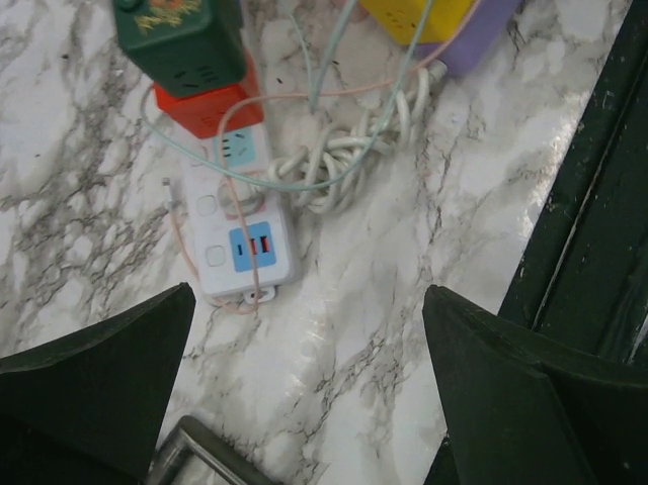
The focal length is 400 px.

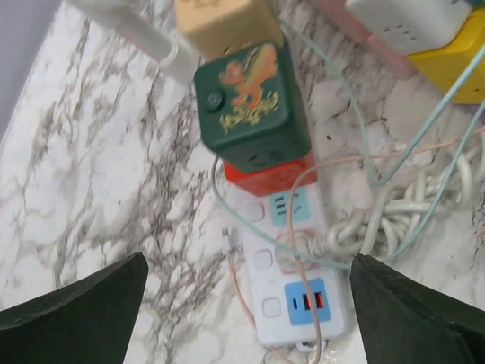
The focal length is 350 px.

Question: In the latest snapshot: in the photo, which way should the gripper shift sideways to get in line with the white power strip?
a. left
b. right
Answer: b.

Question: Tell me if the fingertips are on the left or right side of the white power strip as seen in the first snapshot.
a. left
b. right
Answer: b.

